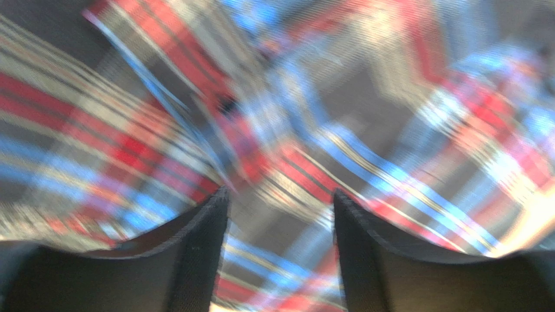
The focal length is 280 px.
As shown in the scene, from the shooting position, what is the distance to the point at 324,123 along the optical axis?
18.6 cm

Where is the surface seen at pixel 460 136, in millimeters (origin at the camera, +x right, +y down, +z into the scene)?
(142, -18, 222)

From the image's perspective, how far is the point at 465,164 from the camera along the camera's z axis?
0.239 meters

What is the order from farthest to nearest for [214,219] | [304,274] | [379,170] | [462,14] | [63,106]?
1. [304,274]
2. [379,170]
3. [462,14]
4. [63,106]
5. [214,219]

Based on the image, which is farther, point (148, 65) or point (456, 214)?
point (456, 214)

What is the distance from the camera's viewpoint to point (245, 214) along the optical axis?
20.3cm

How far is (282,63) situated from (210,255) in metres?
0.109

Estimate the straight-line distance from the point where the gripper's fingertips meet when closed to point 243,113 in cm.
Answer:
5.5

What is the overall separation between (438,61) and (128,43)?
0.187 meters

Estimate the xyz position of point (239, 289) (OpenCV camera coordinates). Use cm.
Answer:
(-3.6, 11.0, 23.6)

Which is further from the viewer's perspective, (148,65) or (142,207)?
(142,207)

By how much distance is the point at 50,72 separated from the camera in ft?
0.447

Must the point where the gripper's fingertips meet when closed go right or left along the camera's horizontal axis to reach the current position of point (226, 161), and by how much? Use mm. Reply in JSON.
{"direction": "left", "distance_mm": 35}

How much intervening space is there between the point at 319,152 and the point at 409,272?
140 millimetres

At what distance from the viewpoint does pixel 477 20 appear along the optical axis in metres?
0.179

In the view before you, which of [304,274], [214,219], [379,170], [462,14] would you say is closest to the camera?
[214,219]

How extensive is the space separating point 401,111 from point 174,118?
0.150 m

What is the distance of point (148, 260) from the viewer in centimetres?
6.0

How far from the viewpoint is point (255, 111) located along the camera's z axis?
17.0 cm

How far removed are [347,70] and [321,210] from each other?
106mm

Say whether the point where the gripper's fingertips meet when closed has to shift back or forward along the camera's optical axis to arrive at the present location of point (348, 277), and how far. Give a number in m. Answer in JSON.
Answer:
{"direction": "back", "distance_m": 0.038}

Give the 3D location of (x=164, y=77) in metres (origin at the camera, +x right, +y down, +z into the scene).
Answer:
(-0.063, -0.043, 0.150)

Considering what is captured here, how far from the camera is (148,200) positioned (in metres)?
0.178

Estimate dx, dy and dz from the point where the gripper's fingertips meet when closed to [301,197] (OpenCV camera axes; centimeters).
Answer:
(1.6, 1.0, 6.1)

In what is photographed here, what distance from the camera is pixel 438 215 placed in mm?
260

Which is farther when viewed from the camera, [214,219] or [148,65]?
[148,65]

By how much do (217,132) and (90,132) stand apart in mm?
68
